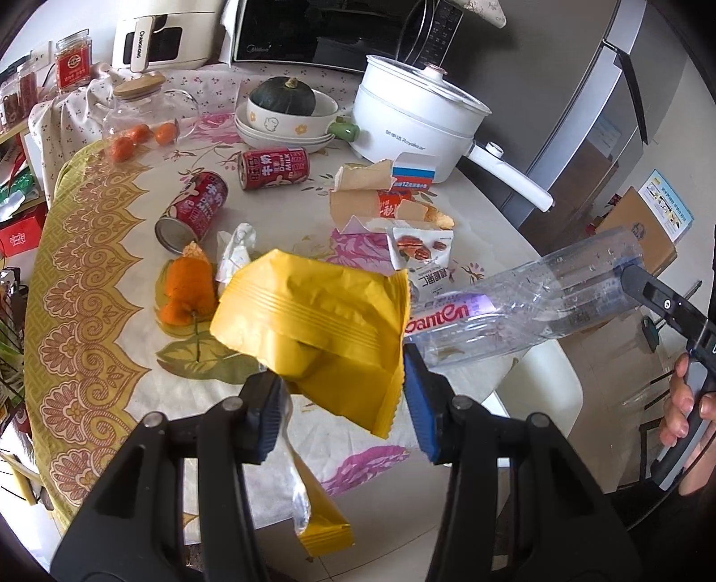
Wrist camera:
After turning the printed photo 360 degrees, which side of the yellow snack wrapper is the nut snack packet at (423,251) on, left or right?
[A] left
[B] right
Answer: B
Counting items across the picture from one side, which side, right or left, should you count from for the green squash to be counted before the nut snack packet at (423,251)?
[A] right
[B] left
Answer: B
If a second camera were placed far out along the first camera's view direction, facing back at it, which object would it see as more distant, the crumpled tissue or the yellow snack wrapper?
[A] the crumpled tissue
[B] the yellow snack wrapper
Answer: B
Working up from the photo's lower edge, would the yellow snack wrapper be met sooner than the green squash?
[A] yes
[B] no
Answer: A
